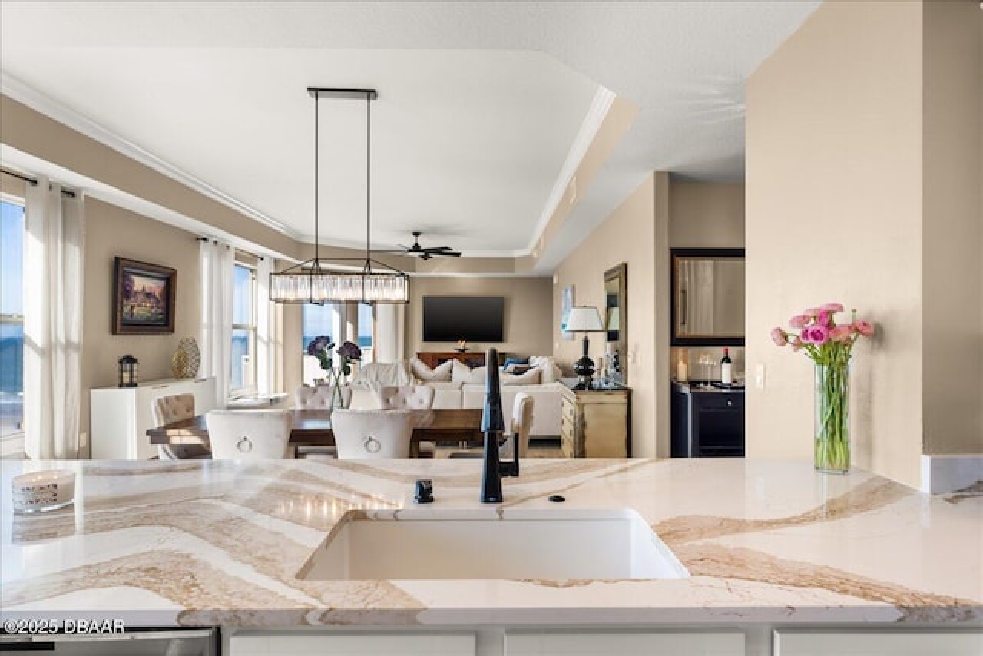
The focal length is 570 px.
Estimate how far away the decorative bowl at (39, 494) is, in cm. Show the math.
Endpoints: (11, 494), (75, 488)
Physical size ≈ 14.5 cm
Apparent size = √((75 - 11)² + (494 - 488)²) = 64 px
Depth = focal length × physical size / apparent size = 570 × 14.5 / 64 = 129.1 cm
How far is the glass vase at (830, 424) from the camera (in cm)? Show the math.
Endpoints: (832, 365), (832, 472)
Physical size ≈ 30.9 cm
Apparent size = 472 - 365 = 107 px
Depth = focal length × physical size / apparent size = 570 × 30.9 / 107 = 164.6 cm
